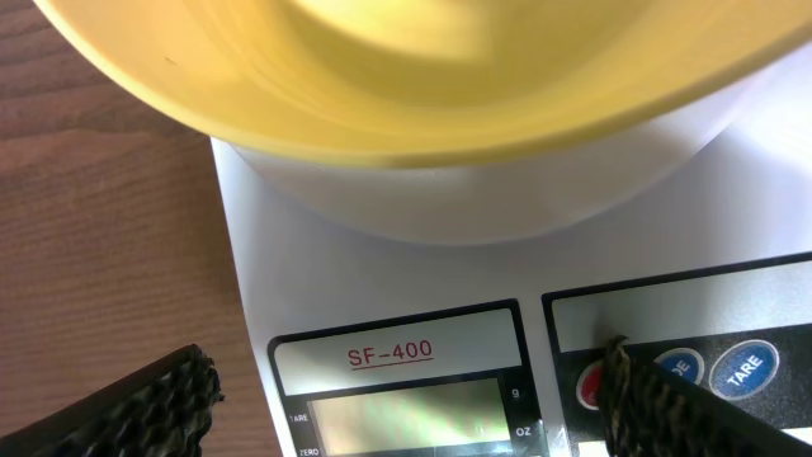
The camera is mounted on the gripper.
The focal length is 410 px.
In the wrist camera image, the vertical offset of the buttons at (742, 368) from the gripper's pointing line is 0.004 m up.
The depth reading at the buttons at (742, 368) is 0.092 m.
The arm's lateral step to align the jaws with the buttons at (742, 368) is 0.076 m right.
